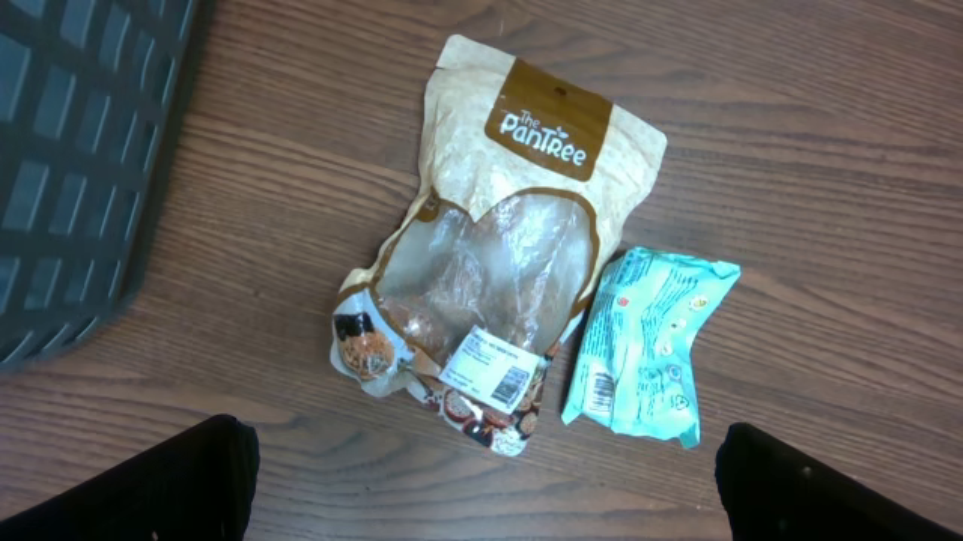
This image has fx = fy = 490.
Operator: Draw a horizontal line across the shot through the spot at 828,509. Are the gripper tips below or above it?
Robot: above
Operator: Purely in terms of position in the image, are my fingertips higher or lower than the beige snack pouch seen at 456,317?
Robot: lower
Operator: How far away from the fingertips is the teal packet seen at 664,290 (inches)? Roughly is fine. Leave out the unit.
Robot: 9
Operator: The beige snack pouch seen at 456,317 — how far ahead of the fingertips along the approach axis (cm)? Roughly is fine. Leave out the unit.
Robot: 16
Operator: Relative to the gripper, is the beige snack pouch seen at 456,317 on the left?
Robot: yes
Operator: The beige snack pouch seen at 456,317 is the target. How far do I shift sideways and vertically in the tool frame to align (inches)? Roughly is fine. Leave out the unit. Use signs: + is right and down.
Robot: -1, 3
